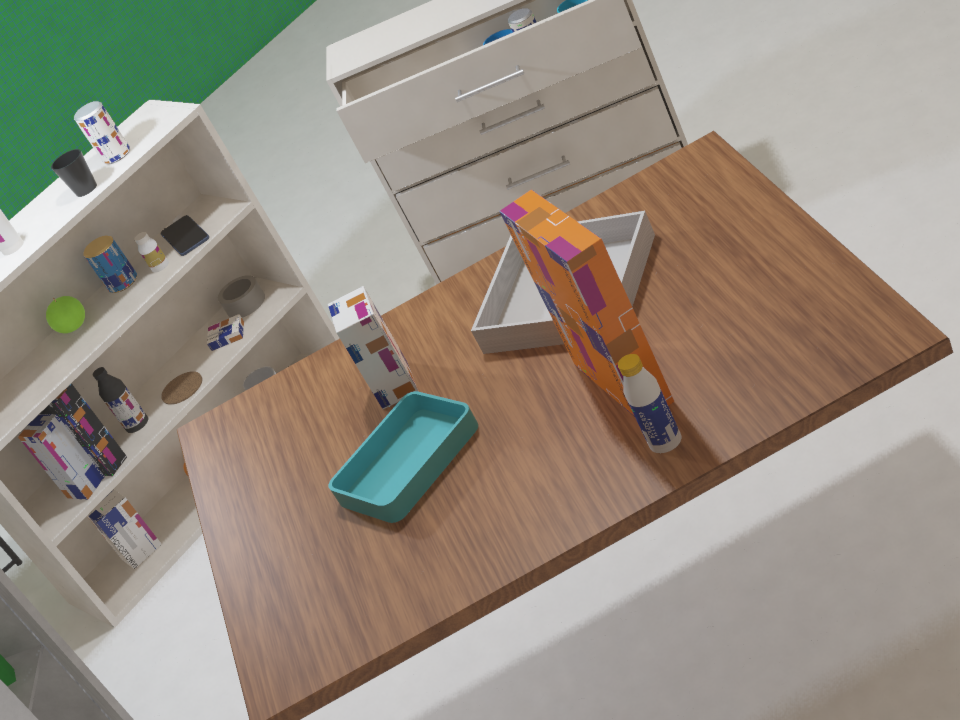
Q1. From the camera, how far is the point at (661, 287), in metres?
A1. The point at (661, 287) has a depth from the camera of 2.35m.

Q2. Work out how far the box located at (372, 347) is from the camera's viewpoint. Report lengths in metres.
A2. The camera is separated from the box located at (372, 347) by 2.34m.

Q3. How far into the scene is the tray located at (403, 456), counting from the camera, in metres?
A3. From where the picture was taken, the tray located at (403, 456) is about 2.29m away.

Q4. Is the bottle located at (648, 405) out past 1.1m from the camera? (Y/N)
A4. Y

Q5. Tell me the distance between the camera and the point at (501, 211). Report lengths in metres.
A5. The scene depth at the point at (501, 211) is 2.12m.

